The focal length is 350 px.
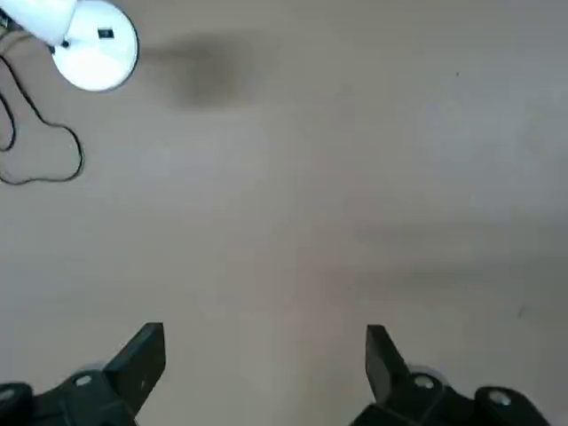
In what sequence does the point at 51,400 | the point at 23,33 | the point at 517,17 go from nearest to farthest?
the point at 51,400, the point at 517,17, the point at 23,33

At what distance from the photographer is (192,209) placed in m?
0.575

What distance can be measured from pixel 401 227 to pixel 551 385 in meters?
0.367

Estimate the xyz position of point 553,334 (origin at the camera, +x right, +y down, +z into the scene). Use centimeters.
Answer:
(44.1, 19.2, 56.2)

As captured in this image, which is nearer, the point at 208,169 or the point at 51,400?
the point at 51,400

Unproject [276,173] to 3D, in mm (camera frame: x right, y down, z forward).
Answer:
(-15, -72, 562)

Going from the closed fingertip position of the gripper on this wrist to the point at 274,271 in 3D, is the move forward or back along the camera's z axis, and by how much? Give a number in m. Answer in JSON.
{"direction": "forward", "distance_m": 0.421}

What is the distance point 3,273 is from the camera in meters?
0.604

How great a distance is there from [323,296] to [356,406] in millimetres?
205

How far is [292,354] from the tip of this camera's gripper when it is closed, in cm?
47.1

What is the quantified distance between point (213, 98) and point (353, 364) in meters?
0.501

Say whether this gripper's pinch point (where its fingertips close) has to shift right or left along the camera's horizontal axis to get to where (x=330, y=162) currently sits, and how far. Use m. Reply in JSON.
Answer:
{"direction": "right", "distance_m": 0.081}

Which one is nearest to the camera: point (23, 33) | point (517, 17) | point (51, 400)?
point (51, 400)

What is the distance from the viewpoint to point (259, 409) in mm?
602

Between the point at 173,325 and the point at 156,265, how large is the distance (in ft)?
0.355

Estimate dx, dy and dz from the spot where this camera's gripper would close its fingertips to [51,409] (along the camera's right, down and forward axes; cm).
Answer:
(-5.5, 0.1, -6.4)

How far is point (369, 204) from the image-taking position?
559 millimetres

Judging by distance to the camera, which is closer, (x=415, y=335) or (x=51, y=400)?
(x=51, y=400)

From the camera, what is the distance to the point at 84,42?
52.8 centimetres

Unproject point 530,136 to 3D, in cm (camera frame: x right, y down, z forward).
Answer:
(38.4, -12.8, 53.4)

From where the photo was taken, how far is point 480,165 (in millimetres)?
543

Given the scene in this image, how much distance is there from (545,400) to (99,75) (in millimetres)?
905

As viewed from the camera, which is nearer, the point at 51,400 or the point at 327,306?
the point at 51,400

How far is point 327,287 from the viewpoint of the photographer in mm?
575

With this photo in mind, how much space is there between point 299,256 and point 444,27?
42.4 centimetres

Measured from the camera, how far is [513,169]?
541 mm

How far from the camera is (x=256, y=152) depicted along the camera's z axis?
56.0 centimetres
